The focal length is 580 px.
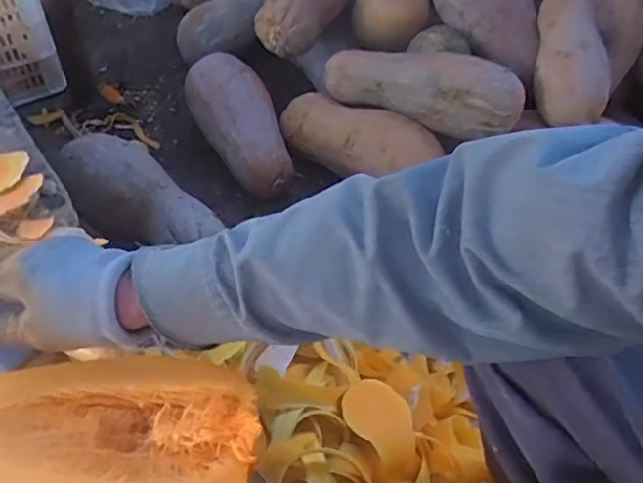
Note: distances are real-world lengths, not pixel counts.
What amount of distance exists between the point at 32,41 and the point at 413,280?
3.959 ft

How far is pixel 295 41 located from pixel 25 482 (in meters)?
1.008

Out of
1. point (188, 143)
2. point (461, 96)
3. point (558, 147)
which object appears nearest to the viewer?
point (558, 147)

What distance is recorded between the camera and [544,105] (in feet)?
3.400

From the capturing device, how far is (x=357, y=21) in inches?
52.03

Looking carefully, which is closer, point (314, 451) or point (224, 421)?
point (224, 421)

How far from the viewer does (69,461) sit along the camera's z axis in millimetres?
408

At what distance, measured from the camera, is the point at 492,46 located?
1.208 metres

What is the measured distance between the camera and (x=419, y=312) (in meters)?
0.394

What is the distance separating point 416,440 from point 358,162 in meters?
0.594

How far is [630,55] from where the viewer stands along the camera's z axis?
1146mm

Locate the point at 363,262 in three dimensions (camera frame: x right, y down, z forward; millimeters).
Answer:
(27, 14, 382)

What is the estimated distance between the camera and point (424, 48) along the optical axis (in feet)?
3.721

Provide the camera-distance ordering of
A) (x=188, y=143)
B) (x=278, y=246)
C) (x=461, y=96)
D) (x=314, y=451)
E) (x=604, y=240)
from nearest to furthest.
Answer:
(x=604, y=240) < (x=278, y=246) < (x=314, y=451) < (x=461, y=96) < (x=188, y=143)

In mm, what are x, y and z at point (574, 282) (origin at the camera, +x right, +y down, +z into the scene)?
(131, 21, 301)

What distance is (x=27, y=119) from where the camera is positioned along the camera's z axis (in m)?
1.333

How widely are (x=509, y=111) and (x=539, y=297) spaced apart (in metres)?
0.773

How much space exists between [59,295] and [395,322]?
0.235 m

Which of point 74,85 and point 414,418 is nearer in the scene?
point 414,418

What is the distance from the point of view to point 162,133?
130.5cm

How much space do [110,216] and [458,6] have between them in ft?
2.572

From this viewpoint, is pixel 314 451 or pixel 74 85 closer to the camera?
pixel 314 451

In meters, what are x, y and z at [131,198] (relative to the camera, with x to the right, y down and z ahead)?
(-0.331, -0.074, 1.011)
